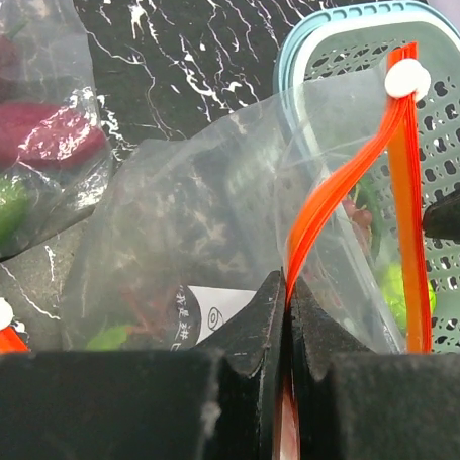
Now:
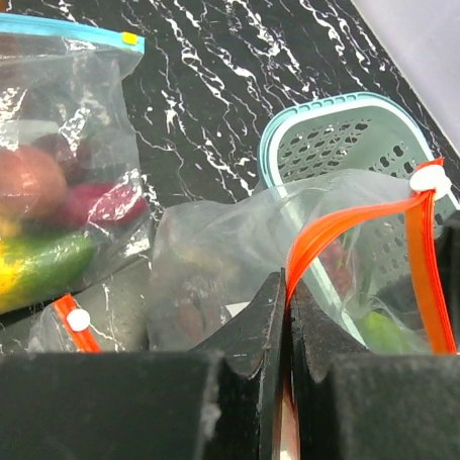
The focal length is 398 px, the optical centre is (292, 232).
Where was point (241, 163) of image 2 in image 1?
[230, 88]
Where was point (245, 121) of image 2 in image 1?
[236, 33]
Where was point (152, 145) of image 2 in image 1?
[111, 53]
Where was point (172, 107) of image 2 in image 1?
[139, 2]
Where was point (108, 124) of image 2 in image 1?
[46, 17]
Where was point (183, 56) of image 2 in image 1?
out of view
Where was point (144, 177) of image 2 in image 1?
[100, 99]
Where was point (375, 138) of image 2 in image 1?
hidden
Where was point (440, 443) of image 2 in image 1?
on the gripper
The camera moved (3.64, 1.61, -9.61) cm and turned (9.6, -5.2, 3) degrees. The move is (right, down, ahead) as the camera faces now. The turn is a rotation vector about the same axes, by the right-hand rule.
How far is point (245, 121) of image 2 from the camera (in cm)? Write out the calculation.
In image 1: (236, 33)
Lens distortion: small
Corrected for the turn = (236, 33) rotated by (-9.6, 5.2, -3) degrees = (267, 114)
Parallax in x = 267 - 245 = 22 px
Pixels from centre = 267 - 292 = -25 px
Depth = (focal length × move right - pixels from centre × move ahead) / parallax = (398 × 3.64 - (-25) × (-9.61)) / 22 = (1448.72 - 240.25) / 22 = 1208.47 / 22 = 54.9 cm
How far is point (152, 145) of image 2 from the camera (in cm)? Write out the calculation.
In image 1: (111, 53)
Lens distortion: small
Corrected for the turn = (111, 53) rotated by (-9.6, 5.2, -3) degrees = (155, 141)
Parallax in y = 141 - 145 = -4 px, too small to triangulate
Depth ≈ 47.6 cm
